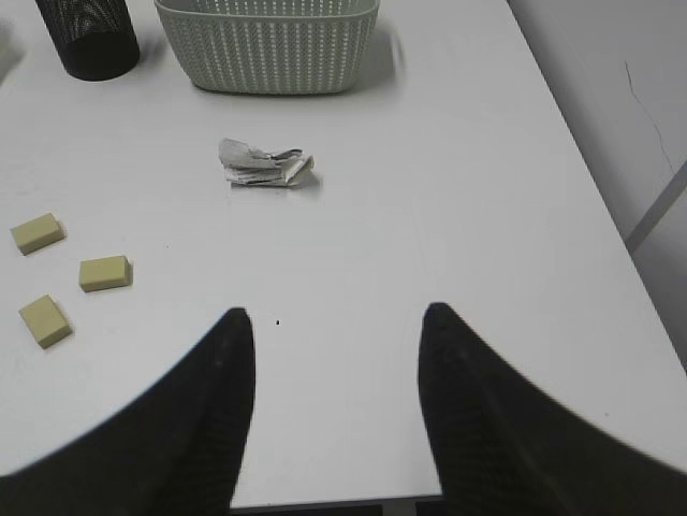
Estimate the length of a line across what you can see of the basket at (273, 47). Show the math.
Physical span ≈ 17.5 cm
Edges: (172, 47), (366, 47)
Span in the image = 366 − 172 = 194 px
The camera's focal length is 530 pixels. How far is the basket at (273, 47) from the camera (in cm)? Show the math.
Depth = focal length × physical span / span in the image = 530 × 17.5 / 194 = 47.8 cm
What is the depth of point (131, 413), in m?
0.077
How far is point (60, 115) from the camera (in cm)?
48.9
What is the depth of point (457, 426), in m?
0.094
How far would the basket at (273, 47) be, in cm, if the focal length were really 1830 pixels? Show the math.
Depth = focal length × physical span / span in the image = 1830 × 17.5 / 194 = 165.1 cm
